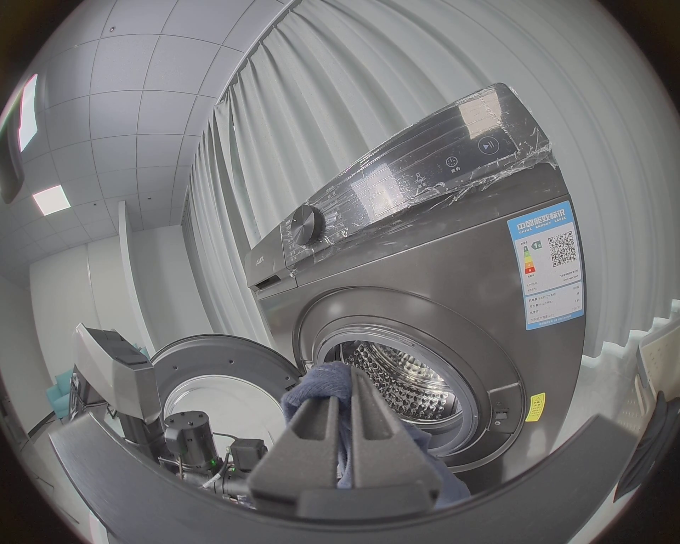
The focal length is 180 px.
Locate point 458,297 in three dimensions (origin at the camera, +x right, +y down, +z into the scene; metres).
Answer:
(0.122, 0.028, 0.170)

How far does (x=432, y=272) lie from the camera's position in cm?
18.1

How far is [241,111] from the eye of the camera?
116.2 cm

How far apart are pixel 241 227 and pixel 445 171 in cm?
151.5

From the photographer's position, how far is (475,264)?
15.2cm

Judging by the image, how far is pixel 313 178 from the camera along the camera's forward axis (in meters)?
0.902

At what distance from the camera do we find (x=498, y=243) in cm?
13.5

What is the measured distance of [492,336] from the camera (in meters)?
0.155

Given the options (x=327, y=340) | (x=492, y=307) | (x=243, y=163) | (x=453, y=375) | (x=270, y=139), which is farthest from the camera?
(x=243, y=163)

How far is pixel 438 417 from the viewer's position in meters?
0.341

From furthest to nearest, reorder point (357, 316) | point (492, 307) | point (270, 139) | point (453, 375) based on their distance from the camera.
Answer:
point (270, 139), point (357, 316), point (453, 375), point (492, 307)

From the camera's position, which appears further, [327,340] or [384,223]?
[327,340]

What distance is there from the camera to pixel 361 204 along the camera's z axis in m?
0.207

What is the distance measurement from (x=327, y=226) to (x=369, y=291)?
0.346 feet

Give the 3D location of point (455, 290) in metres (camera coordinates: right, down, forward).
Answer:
(0.118, 0.021, 0.171)

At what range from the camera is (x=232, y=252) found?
1.379m

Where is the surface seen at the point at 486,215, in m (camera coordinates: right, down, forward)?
(0.131, -0.050, 0.135)

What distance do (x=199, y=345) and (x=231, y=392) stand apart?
4.74 inches

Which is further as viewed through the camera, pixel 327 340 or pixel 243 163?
pixel 243 163

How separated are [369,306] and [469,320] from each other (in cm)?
12.8

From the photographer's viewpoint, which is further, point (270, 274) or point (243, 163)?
point (243, 163)

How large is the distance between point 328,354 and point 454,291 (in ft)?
0.879

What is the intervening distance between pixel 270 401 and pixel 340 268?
1.144ft
